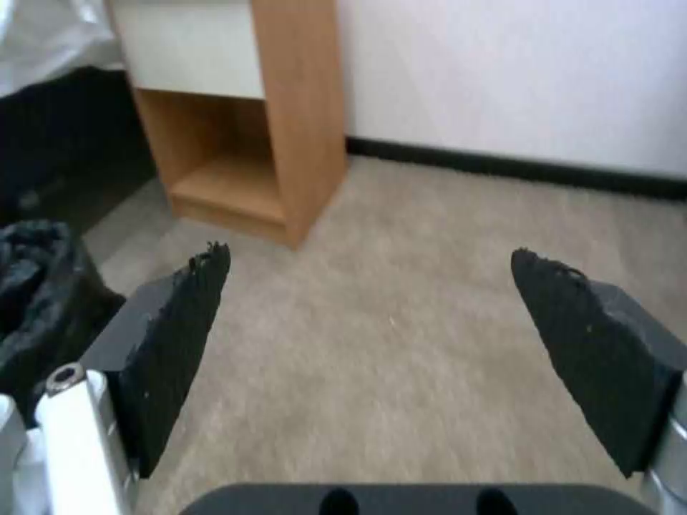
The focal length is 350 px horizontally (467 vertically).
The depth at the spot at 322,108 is 85.7 centimeters.
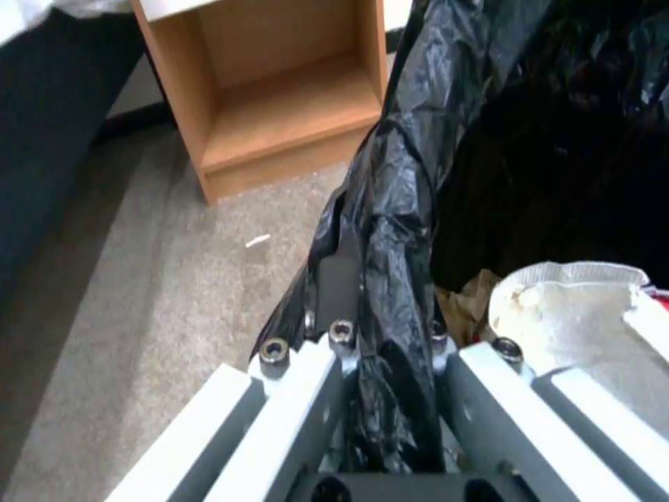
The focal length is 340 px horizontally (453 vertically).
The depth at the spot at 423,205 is 10.0 centimeters.
